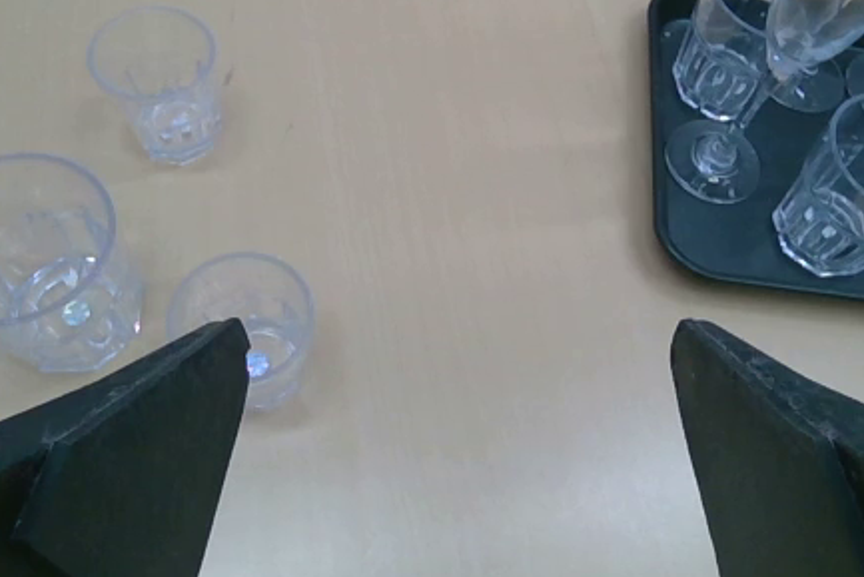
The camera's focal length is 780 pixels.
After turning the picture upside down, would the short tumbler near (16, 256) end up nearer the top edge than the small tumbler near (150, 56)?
yes

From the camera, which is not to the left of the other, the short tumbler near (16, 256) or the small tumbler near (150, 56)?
the small tumbler

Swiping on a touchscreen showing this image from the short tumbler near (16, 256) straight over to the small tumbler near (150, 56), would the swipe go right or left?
right

